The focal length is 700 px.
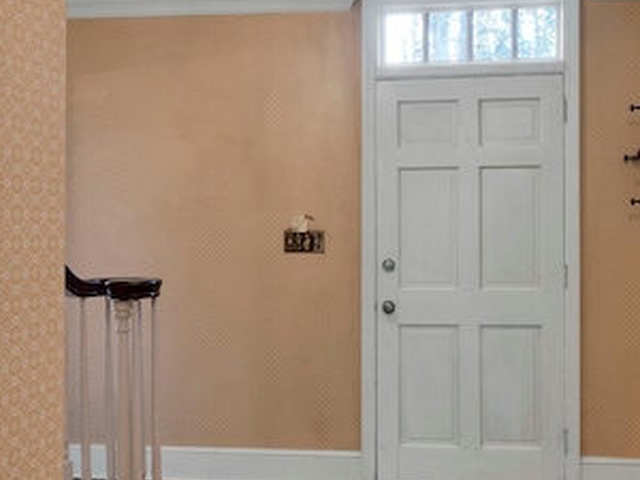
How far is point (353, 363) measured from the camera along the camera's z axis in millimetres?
3722

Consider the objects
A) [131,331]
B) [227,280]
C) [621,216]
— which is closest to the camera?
[131,331]

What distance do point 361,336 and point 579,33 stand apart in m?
1.90

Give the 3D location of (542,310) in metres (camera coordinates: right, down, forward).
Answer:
(1.12, 0.35, 3.40)

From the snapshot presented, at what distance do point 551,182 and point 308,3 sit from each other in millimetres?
1580

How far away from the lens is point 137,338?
2452 millimetres

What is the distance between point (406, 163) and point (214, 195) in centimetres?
104

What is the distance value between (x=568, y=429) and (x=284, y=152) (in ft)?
6.66

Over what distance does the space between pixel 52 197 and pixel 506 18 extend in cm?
303

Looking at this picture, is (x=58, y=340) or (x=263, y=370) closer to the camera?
(x=58, y=340)

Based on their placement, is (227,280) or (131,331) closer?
(131,331)

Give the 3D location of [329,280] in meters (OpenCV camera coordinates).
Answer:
(0.07, 0.21, 3.73)

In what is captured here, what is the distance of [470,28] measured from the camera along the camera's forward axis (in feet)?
11.5

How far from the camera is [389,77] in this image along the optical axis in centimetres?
357

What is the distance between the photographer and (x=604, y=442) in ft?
11.0

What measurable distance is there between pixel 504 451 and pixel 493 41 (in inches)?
82.3

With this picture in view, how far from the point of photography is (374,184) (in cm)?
360

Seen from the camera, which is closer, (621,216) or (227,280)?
(621,216)

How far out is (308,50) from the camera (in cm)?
373

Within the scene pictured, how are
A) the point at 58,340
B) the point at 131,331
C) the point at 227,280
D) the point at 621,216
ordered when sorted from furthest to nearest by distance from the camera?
the point at 227,280 → the point at 621,216 → the point at 131,331 → the point at 58,340

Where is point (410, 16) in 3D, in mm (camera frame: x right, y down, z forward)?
(484, -1180, 3614)

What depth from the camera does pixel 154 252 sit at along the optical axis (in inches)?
156

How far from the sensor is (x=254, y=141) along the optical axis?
3805 millimetres
